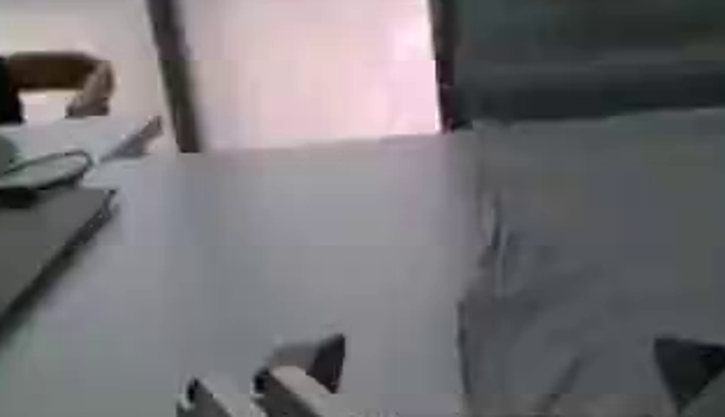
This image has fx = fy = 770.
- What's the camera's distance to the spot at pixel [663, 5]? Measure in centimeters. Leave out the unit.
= 153.3
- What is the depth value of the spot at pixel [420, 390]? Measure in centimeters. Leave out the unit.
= 38.1
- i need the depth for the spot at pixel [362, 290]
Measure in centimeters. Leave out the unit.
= 48.5
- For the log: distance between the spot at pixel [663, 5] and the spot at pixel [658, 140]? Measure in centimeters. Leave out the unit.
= 100.9
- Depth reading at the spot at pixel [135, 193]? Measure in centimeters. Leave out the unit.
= 72.7
